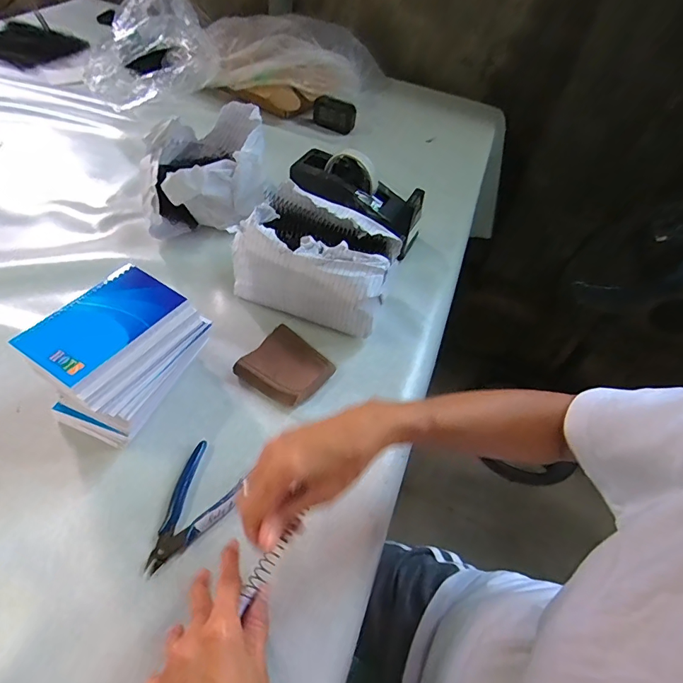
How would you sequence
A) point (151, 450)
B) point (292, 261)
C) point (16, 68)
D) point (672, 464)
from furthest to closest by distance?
point (16, 68)
point (292, 261)
point (151, 450)
point (672, 464)

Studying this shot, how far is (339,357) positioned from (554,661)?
0.34 metres

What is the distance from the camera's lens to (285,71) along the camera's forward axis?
0.86 m

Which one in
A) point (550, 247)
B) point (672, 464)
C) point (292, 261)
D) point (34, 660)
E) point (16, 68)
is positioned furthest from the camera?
point (550, 247)

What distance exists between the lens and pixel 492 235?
58.87 inches

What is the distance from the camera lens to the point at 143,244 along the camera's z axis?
614mm

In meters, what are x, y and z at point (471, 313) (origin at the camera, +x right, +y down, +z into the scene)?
(0.492, -0.105, 1.606)

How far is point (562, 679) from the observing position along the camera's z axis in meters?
0.26

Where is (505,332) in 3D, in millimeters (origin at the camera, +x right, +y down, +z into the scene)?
(625, -34, 1616)

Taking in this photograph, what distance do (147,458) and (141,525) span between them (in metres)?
0.07

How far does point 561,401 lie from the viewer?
1.308ft

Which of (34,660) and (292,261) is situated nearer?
(34,660)

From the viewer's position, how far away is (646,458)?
291 mm

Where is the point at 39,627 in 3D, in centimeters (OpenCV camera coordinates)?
(-23.4, 22.2, 33.0)

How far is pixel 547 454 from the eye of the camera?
1.239 feet

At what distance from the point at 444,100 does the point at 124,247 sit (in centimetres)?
91.2

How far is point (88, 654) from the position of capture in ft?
1.06

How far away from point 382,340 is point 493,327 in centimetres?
118.6

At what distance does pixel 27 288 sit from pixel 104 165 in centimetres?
33.4

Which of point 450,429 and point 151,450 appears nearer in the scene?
point 450,429

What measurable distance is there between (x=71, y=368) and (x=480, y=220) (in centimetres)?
134.7

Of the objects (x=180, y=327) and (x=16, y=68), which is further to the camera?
(x=16, y=68)

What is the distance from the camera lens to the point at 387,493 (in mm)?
421
